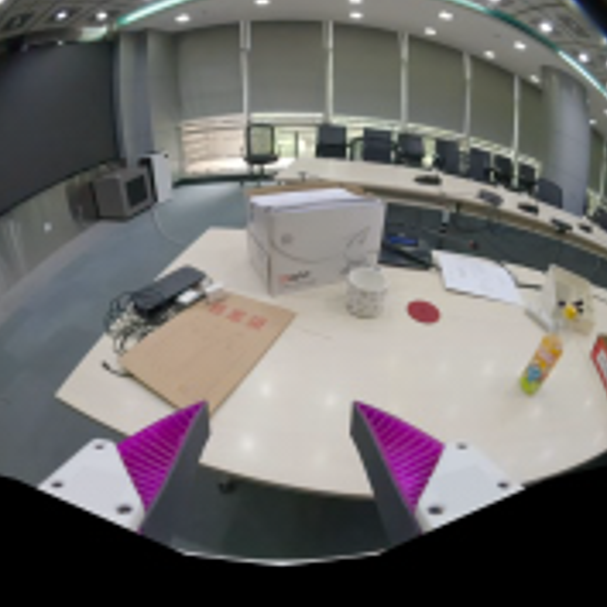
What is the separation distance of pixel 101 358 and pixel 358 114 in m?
5.369

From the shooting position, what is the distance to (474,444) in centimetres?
41.4

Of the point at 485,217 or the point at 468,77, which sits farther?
the point at 468,77

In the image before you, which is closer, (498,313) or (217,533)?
(498,313)

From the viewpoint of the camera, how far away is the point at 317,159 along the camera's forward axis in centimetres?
256.7

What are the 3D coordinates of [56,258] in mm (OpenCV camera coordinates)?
(-2813, -492, 2530)

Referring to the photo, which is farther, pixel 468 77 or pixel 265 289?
pixel 468 77

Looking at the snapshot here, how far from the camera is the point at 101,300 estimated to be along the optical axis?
1949mm

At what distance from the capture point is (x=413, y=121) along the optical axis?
14.620ft

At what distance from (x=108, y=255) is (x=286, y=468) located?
302.0 centimetres

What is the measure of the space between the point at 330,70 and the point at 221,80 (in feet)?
6.244

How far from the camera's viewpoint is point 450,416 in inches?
18.40

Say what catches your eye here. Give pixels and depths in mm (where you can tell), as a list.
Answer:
- white cup (365, 289)
- small yellow-orange bottle (543, 358)
- brown cardboard sheet (207, 348): 590 mm
- pale table (310, 375): 551 mm
- white box (310, 238): 691 mm

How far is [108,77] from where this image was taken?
100.05 inches

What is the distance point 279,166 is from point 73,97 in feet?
11.719

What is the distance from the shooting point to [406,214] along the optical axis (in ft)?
8.005

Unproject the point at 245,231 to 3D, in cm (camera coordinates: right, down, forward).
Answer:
(-21.3, -26.6, 107.4)

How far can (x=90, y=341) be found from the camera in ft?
5.181
